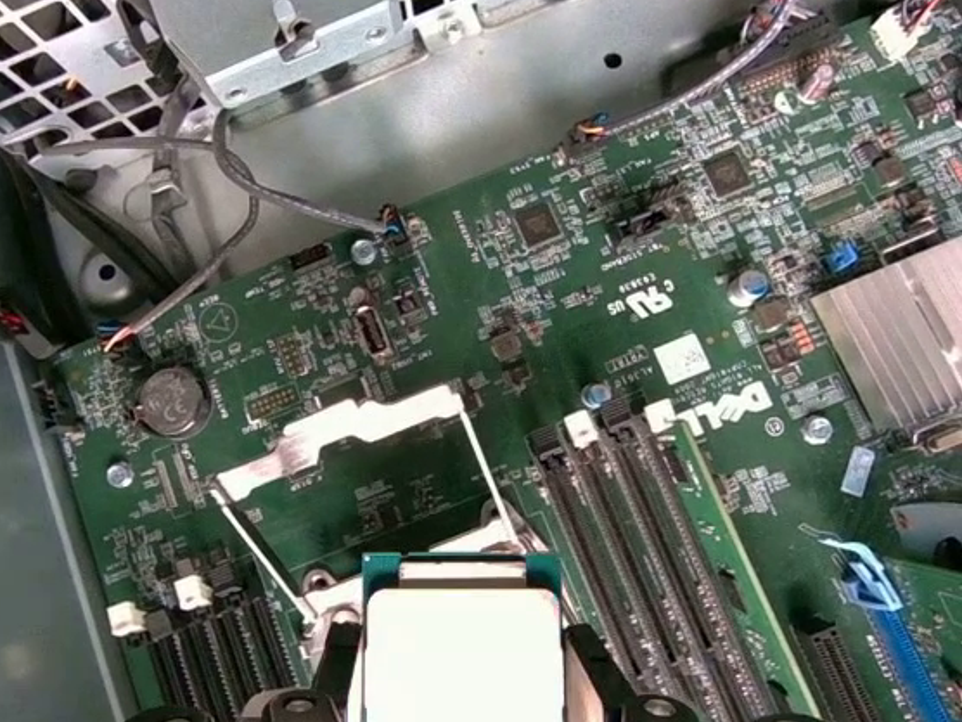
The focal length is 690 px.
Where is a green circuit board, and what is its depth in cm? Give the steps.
Position in the image: (525, 286)
Opposite edges: (57, 383), (848, 383)
Size in the image = 848 - 57 = 791 px
Real size ~ 23.8 cm
Distance = focal length * real size / size in the image = 690 * 23.8 / 791 = 20.8 cm
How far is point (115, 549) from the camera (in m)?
0.207
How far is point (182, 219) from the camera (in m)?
0.237
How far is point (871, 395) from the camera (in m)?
0.188
